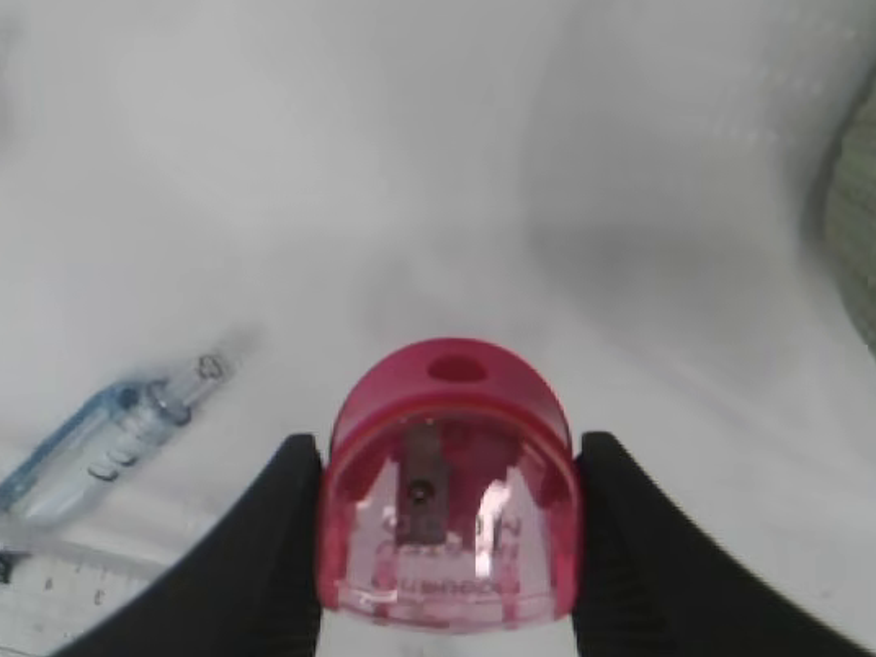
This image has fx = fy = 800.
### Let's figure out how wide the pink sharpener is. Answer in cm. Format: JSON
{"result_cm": 3.2}

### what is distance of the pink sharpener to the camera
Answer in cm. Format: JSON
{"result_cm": 10.0}

